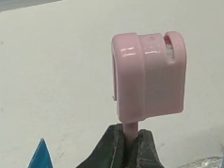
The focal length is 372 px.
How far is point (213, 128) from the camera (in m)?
0.346
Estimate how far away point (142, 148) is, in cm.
11.8
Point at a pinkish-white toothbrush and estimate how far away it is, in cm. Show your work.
Location: (149, 76)
Endpoints: (113, 89), (184, 85)
Apparent span = sqrt((184 - 113)**2 + (89 - 85)**2) = 71 px
Actual span ~ 2.2 cm
Depth = focal length * actual span / apparent span = 372 * 2.2 / 71 = 11.5 cm
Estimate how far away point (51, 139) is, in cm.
33.0
